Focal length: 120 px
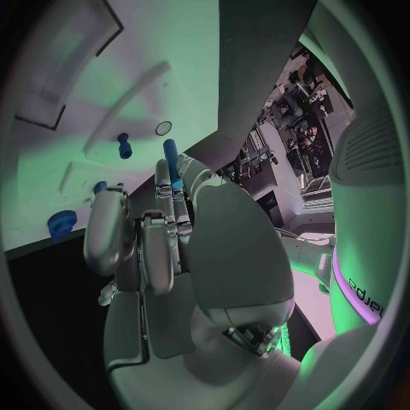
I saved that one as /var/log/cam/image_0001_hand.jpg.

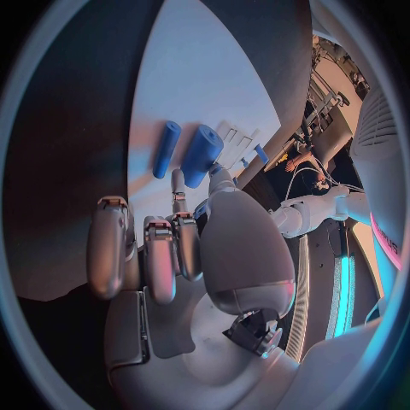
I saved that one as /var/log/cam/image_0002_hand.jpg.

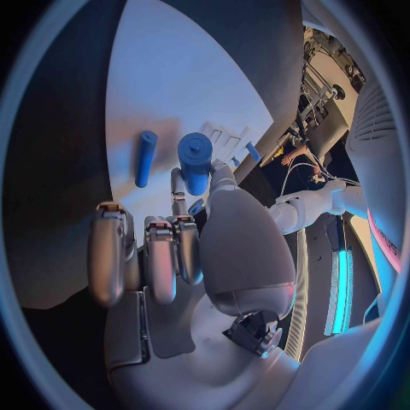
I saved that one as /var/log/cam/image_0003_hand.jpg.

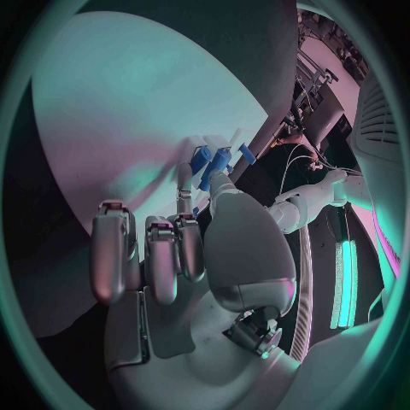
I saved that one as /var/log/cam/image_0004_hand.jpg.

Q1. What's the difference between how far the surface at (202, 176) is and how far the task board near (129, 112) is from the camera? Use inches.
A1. 4.1

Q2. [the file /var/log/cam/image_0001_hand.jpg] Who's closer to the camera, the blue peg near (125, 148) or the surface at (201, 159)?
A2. blue peg near (125, 148)

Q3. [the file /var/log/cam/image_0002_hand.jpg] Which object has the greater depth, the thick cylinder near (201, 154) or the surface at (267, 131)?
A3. surface at (267, 131)

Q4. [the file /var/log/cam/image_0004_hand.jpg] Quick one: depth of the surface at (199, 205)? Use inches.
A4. 14.4

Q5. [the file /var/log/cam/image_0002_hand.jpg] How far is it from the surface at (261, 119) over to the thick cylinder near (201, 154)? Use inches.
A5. 6.2

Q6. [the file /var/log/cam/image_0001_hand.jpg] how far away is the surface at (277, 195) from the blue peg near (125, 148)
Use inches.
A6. 135.8

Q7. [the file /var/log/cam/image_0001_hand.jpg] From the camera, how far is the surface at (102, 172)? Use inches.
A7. 4.7

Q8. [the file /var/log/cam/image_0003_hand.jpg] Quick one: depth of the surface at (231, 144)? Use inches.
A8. 6.5

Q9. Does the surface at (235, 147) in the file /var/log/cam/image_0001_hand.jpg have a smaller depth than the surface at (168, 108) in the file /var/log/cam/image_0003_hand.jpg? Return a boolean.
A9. False

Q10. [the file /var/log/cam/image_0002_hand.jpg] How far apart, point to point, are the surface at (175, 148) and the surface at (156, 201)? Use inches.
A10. 3.4

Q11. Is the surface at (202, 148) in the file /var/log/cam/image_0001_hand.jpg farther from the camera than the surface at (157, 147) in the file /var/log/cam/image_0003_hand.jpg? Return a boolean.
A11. True

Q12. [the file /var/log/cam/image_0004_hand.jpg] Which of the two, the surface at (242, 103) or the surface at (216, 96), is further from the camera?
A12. surface at (242, 103)

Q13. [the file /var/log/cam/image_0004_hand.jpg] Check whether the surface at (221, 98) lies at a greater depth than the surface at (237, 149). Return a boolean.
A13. False

